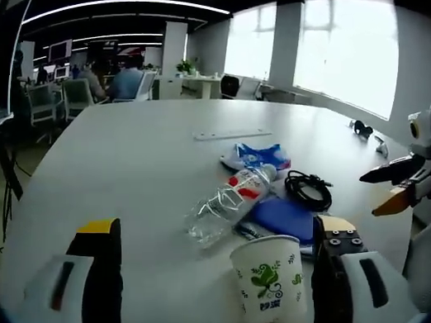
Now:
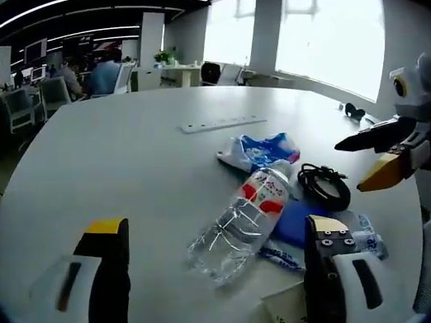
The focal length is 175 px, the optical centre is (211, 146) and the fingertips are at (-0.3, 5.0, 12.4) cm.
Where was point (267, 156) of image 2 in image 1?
[261, 162]
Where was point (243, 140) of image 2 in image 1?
[240, 146]
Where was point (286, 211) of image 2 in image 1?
[267, 203]
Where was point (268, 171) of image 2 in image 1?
[253, 170]
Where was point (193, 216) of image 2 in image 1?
[193, 200]
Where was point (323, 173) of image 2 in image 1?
[310, 181]
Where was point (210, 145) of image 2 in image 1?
[216, 151]
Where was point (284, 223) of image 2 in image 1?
[263, 212]
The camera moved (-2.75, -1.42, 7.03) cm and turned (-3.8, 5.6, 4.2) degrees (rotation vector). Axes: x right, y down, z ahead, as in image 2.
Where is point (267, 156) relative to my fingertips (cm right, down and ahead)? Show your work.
Same point in image 1: (261, 162)
Lens distortion: small
With the camera's turn undone = (261, 162) rotated by (3.8, -5.6, -4.2) degrees = (243, 147)
Disparity in x = 243 − 267 = -24 px
Pixels from centre = 243 − 211 = 32 px
Depth = (focal length × move right − pixels from centre × move ahead) ÷ disparity = (175 × (-2.75) − 32 × 7.03) ÷ (-24) = (-481.25 − 224.96) ÷ (-24) = -706.21 ÷ (-24) = 29.4 cm
Right of the camera ≈ 9.8 cm
Down from the camera ≈ 1.8 cm
From the fingertips = (right, down, depth) − fingertips = (9.8, 1.8, 29.4) − (-0.3, 5.0, 12.4) = (10.1, -3.2, 17.0) cm
Is that point where the fingertips would close? no
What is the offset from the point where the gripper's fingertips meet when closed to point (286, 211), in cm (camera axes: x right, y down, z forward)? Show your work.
Same point in image 1: (267, 203)
Lens distortion: too large to triangulate
Depth ≈ 19.7 cm
Right of the camera ≈ 9.6 cm
Down from the camera ≈ 8.2 cm
From the fingertips = (right, down, depth) − fingertips = (9.6, 8.2, 19.7) − (-0.3, 5.0, 12.4) = (9.9, 3.2, 7.3) cm
Is that point where the fingertips would close? no
